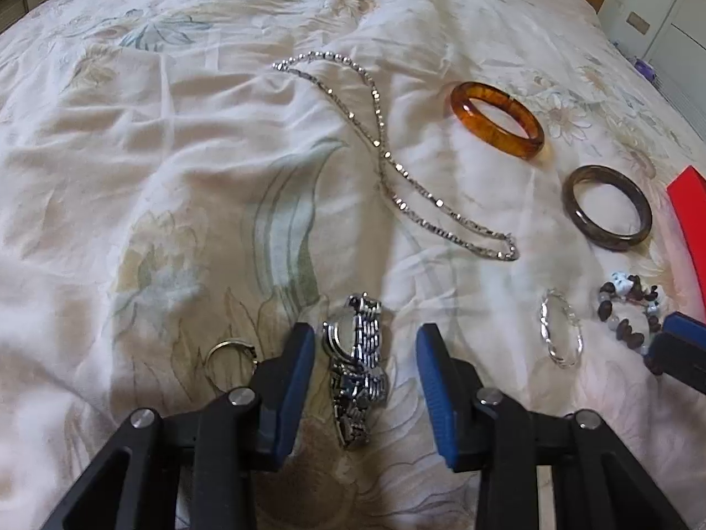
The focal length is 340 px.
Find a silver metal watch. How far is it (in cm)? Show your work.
Pixel: (355, 368)
Endpoints: (330, 372), (381, 368)
Span in the image = sqrt((381 - 330)**2 + (372 - 368)**2) = 51 px
Actual span ~ 1.8 cm
Distance from the camera = focal length * actual span / span in the image = 340 * 1.8 / 51 = 12.0 cm
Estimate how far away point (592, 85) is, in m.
0.35
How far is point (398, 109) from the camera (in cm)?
19.3
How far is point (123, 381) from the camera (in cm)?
7.0
